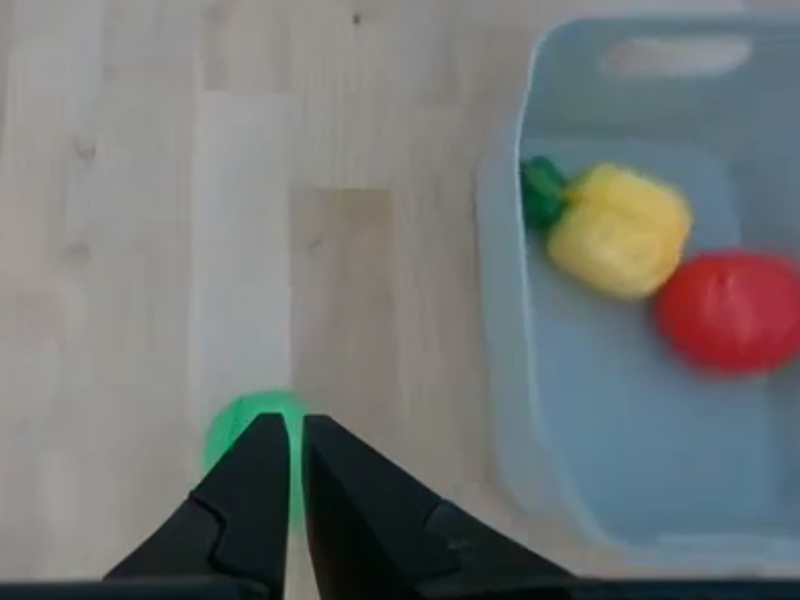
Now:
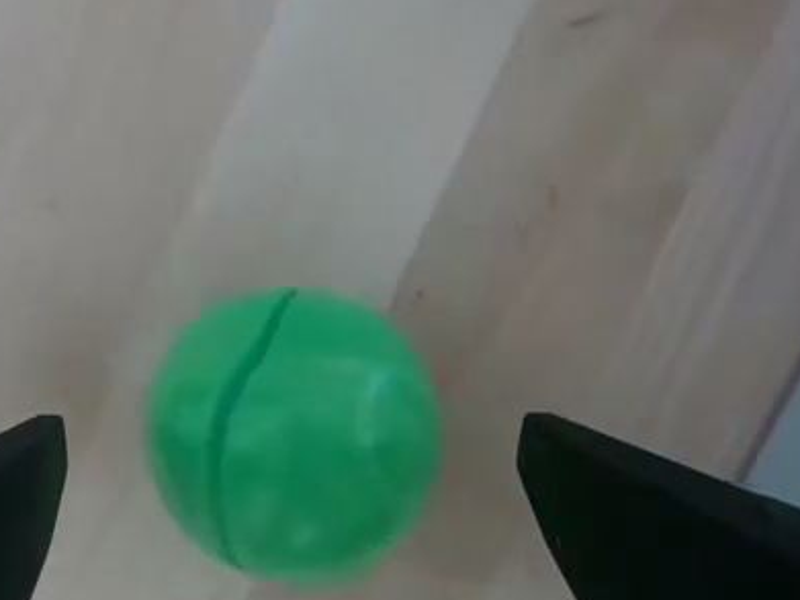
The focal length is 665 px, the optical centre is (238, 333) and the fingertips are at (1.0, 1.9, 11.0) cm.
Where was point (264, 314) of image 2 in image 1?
[233, 414]
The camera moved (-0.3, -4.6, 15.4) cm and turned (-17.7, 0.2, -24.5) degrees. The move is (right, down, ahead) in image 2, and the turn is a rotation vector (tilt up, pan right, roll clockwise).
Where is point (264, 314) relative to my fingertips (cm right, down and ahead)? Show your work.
Same point in image 1: (233, 414)
Lens distortion: small
Without the rotation = (233, 414) rotated by (17.7, -0.2, 24.5) degrees = (241, 203)
Shift in y = 203 - 314 = -111 px
Pixels from centre = 203 - 333 = -130 px
Depth = (focal length × move down - pixels from centre × move ahead) / shift = (665 × (-4.6) - (-130) × 15.4) / (-111) = (-3059 - (-2002)) / (-111) = -1057 / (-111) = 9.5 cm
Right of the camera = (x - centre x) × depth / focal length = (264 - 238) × 9.5 / 665 = 0.4 cm
Down from the camera = (y - centre y) × depth / focal length = (314 - 333) × 9.5 / 665 = -0.3 cm
Offset = (right, down, depth) - fingertips = (0.4, -0.3, 9.5) - (1.0, 1.9, 11.0) = (-0.6, -2.2, -1.5) cm
Would the fingertips close on that exact spot? no
